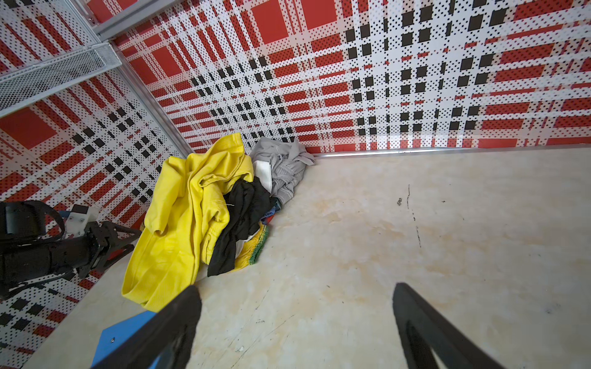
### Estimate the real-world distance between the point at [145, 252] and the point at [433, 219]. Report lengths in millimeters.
Estimated: 582 mm.

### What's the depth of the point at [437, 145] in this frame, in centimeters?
53.1 cm from the camera.

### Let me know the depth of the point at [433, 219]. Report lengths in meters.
Estimated at 0.389 m.

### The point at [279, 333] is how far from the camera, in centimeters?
The point at [279, 333] sits about 33.7 cm away.

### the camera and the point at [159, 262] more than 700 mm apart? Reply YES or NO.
NO

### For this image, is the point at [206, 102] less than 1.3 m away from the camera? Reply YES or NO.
YES

